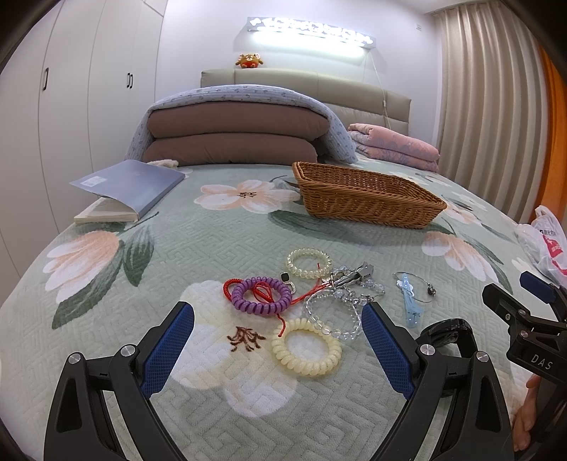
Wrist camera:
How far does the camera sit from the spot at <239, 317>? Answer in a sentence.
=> The depth is 17.9 cm.
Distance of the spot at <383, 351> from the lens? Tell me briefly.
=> 8.0 cm.
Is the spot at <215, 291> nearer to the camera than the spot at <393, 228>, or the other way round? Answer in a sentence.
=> It's the spot at <215, 291>.
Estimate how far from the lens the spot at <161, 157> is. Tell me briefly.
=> Estimated at 63.1 cm.
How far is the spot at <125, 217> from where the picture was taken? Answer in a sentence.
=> That's 31.1 cm.
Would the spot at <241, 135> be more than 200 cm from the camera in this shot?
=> no
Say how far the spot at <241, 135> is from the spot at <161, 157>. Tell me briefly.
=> Roughly 28.6 cm.
